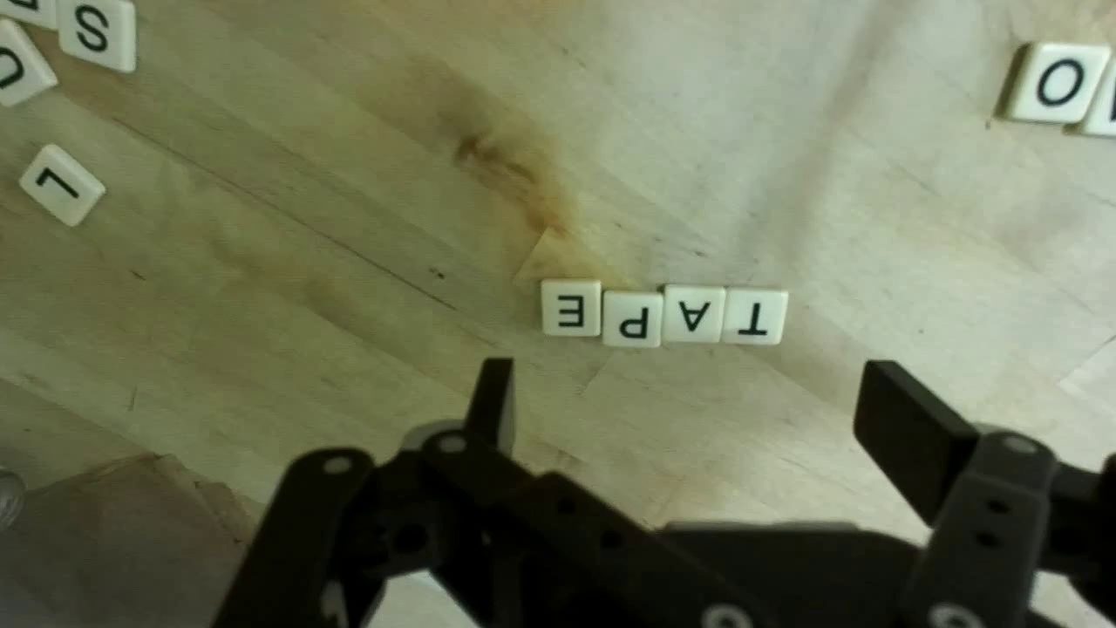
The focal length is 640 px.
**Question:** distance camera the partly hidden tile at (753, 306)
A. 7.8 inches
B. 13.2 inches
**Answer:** A. 7.8 inches

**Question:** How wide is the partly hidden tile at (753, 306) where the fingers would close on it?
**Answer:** 0.7 inches.

